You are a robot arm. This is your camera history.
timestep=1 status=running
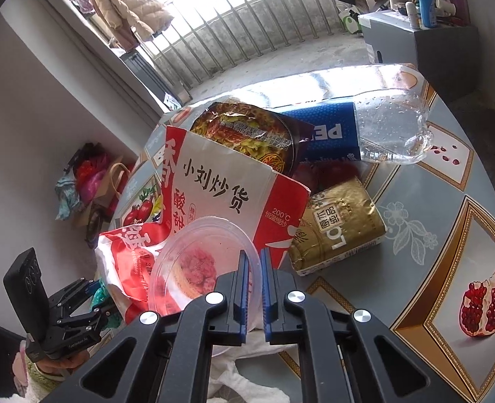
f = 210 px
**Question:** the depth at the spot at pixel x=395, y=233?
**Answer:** 135 millimetres

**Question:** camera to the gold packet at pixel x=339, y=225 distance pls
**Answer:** 135 millimetres

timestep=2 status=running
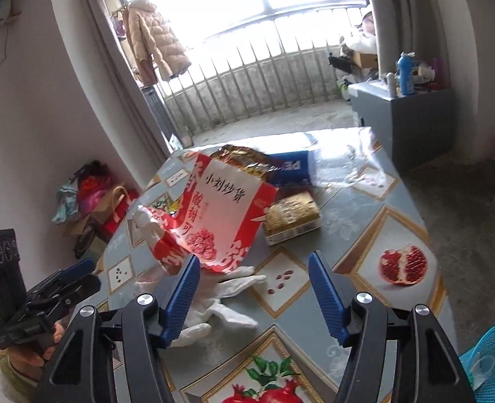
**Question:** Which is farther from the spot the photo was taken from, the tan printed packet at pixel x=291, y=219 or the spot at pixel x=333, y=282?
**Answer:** the tan printed packet at pixel x=291, y=219

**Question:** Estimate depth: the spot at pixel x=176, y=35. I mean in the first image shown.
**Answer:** 1626 millimetres

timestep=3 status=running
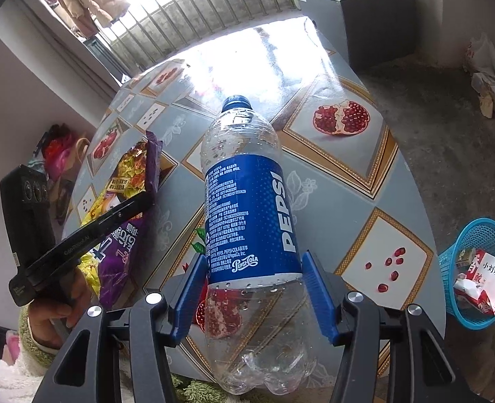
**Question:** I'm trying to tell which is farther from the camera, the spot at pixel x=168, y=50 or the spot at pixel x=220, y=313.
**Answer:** the spot at pixel x=168, y=50

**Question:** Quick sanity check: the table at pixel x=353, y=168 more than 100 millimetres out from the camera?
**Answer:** yes

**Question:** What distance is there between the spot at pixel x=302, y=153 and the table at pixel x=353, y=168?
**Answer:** 47 millimetres

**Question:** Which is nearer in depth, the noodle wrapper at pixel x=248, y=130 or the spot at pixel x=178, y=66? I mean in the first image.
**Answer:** the noodle wrapper at pixel x=248, y=130

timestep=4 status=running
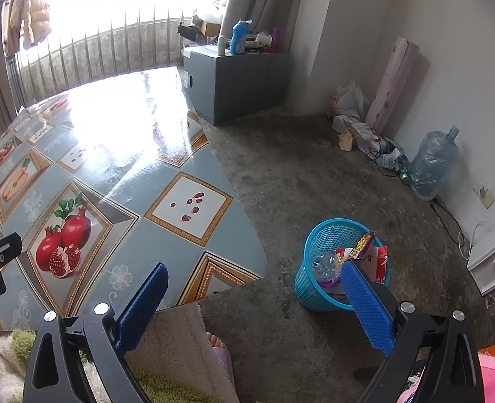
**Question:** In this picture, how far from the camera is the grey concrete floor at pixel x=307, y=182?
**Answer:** 950 millimetres

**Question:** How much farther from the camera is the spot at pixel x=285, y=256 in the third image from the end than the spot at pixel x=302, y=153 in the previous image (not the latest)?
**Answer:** 66 millimetres

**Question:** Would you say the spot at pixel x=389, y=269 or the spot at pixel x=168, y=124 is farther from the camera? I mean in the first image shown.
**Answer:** the spot at pixel x=168, y=124

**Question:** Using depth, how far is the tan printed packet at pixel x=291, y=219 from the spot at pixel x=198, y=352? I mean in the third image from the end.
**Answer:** 191 millimetres

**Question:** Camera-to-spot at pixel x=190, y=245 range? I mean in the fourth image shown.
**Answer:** 176 millimetres

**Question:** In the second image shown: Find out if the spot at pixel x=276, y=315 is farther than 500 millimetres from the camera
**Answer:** no

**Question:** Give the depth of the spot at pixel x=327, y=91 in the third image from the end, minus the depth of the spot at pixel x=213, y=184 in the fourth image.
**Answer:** 1742 millimetres

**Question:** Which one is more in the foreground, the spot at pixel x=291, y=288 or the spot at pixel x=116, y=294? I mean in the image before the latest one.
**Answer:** the spot at pixel x=291, y=288

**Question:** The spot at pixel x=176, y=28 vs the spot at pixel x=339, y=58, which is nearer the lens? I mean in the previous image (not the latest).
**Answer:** the spot at pixel x=339, y=58

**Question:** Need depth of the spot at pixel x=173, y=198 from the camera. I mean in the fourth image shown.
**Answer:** 207 millimetres

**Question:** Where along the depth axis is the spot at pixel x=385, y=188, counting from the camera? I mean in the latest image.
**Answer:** 1001 millimetres

